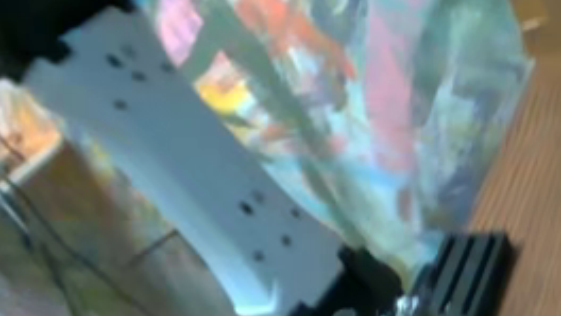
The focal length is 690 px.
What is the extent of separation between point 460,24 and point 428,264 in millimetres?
418

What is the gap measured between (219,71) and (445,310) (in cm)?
76.9

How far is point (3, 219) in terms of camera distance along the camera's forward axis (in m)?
1.528

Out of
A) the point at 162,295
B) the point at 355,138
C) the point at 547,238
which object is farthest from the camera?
the point at 162,295

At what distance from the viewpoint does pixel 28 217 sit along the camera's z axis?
1.572 metres

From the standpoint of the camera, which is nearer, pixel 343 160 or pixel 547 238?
pixel 547 238

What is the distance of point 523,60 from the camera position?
2.912 feet

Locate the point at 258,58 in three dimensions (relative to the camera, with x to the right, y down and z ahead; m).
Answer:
(-0.034, -0.167, 1.156)

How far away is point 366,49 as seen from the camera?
3.356 ft

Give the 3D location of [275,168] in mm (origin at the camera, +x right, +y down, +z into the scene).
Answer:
(-6, 19, 1322)

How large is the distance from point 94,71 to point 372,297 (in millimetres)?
201

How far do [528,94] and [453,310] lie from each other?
13.89 inches

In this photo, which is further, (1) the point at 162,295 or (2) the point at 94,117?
(1) the point at 162,295

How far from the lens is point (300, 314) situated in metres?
0.387

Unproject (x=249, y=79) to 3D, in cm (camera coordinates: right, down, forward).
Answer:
(-4.9, -13.7, 120.3)

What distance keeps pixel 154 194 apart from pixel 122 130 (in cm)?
4.0

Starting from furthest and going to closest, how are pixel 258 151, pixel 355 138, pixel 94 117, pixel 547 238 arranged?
1. pixel 258 151
2. pixel 355 138
3. pixel 547 238
4. pixel 94 117

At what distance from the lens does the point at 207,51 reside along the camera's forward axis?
121.1 cm

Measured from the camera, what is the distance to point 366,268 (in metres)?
0.414

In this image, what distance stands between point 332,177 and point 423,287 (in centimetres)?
66.5

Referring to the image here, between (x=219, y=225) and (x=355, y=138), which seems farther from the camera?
(x=355, y=138)

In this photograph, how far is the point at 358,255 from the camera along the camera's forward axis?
0.413 m

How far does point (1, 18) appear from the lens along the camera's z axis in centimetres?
33.6
